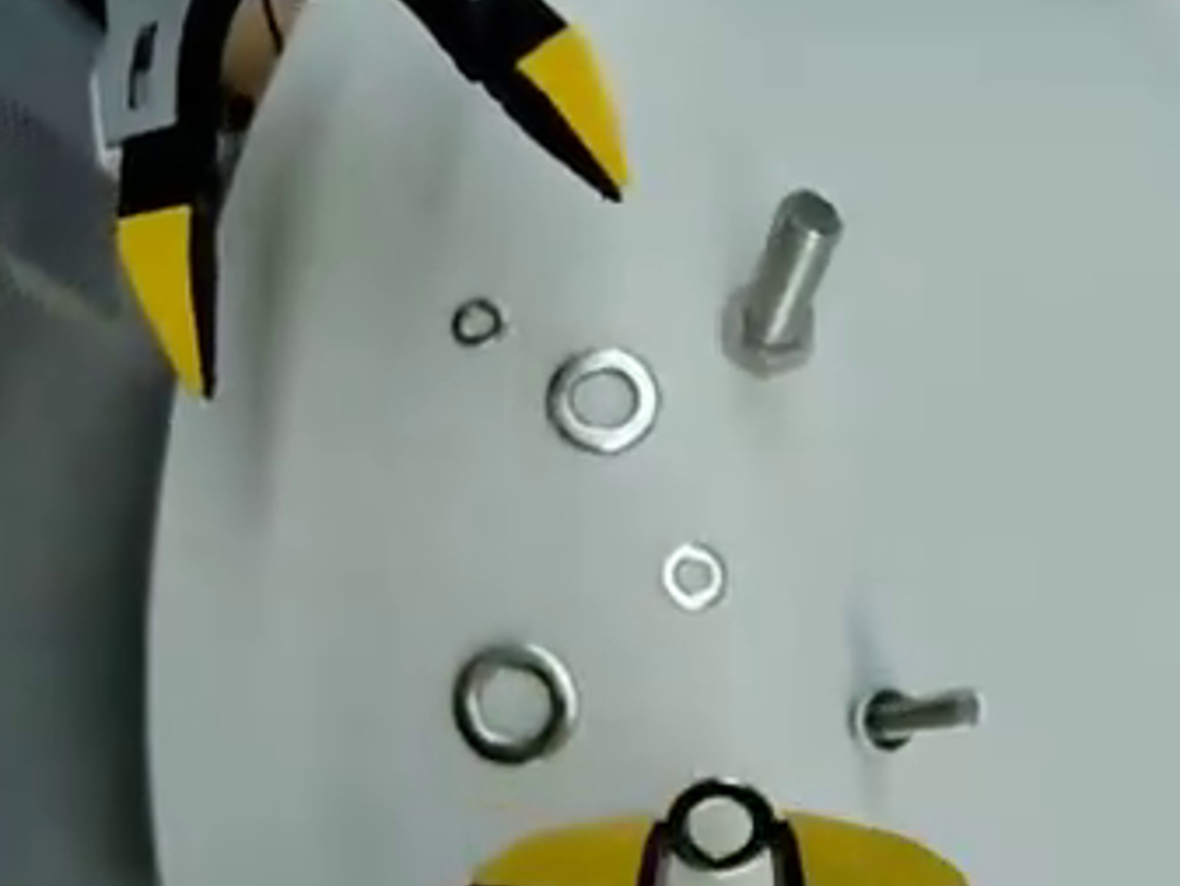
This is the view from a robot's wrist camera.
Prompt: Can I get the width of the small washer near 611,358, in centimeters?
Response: 3.5 centimeters

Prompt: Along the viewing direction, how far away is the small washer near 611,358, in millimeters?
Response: 243 millimeters

